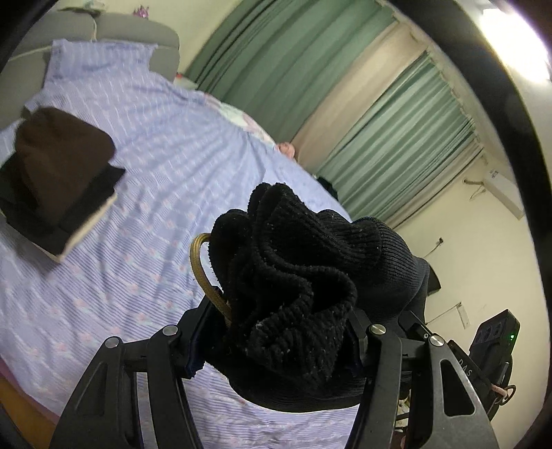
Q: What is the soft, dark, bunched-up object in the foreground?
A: It appears to be a crumpled piece of black fabric, possibly a garment.
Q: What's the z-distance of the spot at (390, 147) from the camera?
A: about 7 feet
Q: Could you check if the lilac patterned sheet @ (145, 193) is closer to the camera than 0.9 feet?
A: no
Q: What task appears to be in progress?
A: Handling or folding fabric items on a bed.
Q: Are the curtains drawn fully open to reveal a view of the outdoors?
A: No, they are not.
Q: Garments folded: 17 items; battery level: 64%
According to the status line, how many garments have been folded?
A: 17 items
